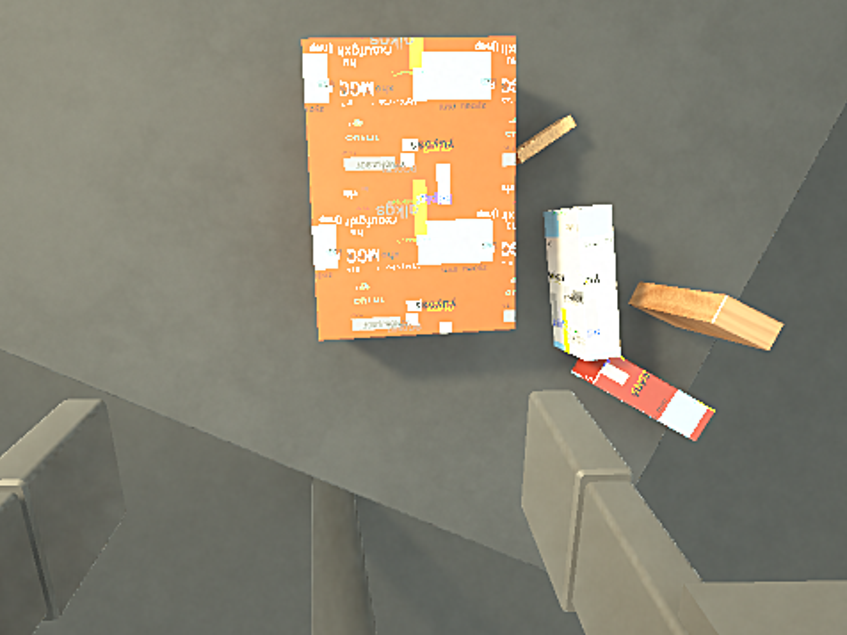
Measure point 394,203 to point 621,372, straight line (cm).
24.0
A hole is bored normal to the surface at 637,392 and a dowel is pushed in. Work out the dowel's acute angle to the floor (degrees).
90
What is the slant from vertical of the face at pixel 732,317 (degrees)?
89
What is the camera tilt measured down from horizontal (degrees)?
77
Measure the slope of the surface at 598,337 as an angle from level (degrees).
0
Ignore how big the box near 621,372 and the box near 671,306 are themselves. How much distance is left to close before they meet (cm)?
4.6
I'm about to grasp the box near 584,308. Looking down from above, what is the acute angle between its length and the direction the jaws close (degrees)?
83
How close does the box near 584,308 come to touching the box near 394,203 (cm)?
5.3
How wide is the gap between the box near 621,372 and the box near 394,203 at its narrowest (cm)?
9.8
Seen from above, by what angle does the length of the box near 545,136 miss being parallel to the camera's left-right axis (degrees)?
33
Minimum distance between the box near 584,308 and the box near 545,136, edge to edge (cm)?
4.8
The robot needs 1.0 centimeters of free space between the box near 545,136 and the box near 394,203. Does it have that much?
yes
